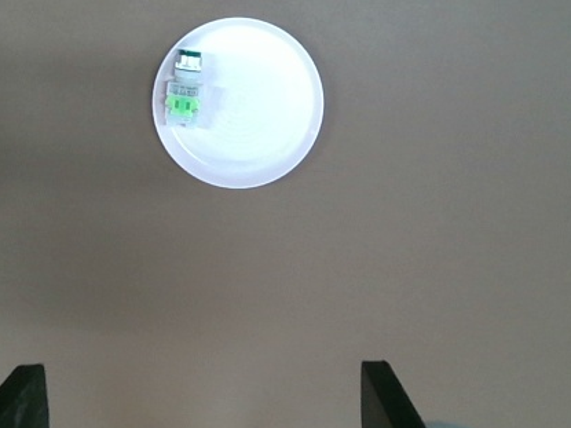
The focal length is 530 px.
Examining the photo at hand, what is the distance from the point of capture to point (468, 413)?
2.444 ft

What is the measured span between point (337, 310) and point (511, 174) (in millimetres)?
261

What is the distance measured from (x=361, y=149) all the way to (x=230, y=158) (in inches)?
5.88

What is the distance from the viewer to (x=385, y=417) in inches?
5.06

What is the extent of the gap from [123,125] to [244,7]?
0.611 feet

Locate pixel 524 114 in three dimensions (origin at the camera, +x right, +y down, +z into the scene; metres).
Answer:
(0.269, -0.113, 0.616)

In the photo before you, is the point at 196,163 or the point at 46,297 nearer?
the point at 196,163

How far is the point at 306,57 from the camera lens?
564mm

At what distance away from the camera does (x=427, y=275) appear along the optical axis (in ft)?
2.21

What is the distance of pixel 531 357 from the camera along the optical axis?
72.3 centimetres

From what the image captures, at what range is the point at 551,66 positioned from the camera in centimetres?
60.1

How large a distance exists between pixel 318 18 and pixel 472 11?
0.544 ft

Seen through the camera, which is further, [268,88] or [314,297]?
[314,297]

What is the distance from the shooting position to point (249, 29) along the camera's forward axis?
0.55m

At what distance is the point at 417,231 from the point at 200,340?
0.30 metres

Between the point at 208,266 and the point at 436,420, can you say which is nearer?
the point at 208,266

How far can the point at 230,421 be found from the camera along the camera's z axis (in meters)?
0.72

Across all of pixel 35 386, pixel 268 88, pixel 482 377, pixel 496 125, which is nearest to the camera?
pixel 35 386

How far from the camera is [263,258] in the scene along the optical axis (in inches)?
25.45

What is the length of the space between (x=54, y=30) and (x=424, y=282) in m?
0.52

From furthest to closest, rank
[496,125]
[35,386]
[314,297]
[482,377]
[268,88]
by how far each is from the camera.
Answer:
[482,377]
[314,297]
[496,125]
[268,88]
[35,386]

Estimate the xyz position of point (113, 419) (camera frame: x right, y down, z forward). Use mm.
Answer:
(-228, 271, 703)

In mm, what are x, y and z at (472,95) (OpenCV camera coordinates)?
(208, -133, 604)
